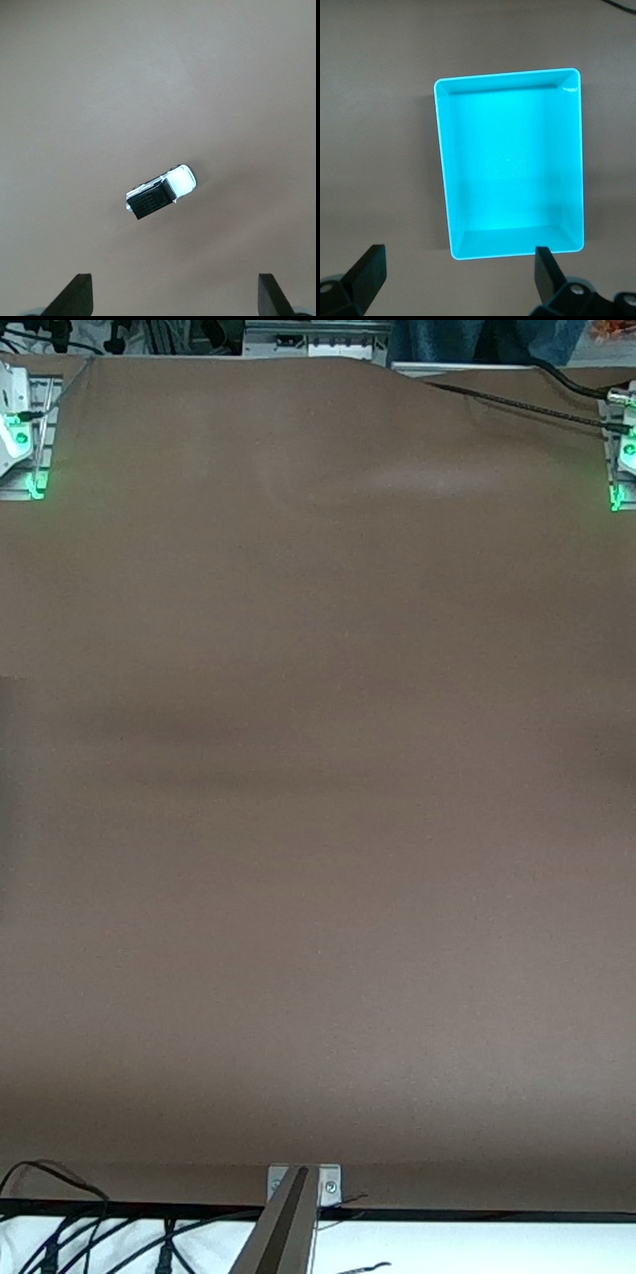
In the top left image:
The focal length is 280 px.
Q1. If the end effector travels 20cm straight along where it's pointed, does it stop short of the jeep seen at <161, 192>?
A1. yes

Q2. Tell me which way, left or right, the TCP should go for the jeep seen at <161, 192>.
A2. left

